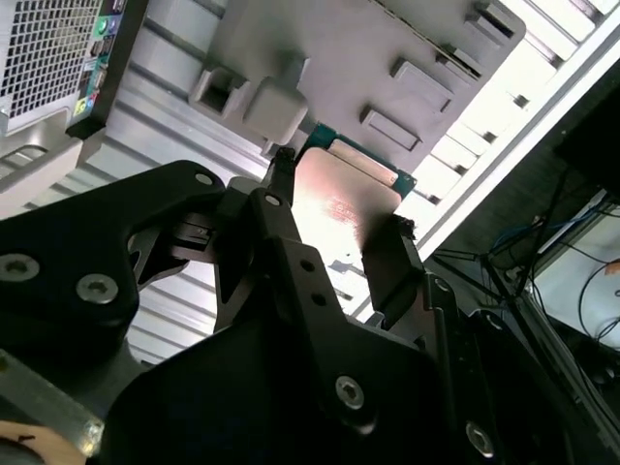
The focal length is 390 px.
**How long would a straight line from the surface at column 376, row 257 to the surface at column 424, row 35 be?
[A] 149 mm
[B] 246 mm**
[B] 246 mm

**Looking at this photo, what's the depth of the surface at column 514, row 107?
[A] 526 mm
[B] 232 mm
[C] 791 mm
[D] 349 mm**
[D] 349 mm

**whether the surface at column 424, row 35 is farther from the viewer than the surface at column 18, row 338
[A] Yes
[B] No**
[A] Yes

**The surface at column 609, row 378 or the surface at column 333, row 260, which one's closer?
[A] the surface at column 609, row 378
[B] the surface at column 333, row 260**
[B] the surface at column 333, row 260

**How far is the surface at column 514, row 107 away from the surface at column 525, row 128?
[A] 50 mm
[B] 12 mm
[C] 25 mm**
[C] 25 mm

